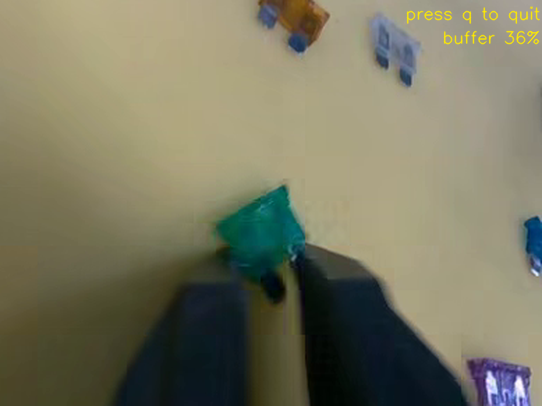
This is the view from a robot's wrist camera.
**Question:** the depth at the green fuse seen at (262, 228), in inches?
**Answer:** 4.1 inches, roughly.

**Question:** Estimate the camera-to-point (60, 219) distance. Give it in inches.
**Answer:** Depth: 3.5 inches.

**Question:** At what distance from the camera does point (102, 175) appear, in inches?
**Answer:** Roughly 3.8 inches.

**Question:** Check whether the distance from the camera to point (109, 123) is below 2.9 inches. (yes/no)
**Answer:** No

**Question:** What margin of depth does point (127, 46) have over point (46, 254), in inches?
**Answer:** Close to 1.0 inches.

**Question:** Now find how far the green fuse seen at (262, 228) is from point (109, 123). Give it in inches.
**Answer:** Estimated: 1.4 inches.

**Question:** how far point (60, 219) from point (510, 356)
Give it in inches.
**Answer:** I'd say 4.7 inches.

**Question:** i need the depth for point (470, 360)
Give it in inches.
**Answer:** Looks like 5.4 inches.

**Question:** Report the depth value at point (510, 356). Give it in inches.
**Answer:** Around 5.8 inches.

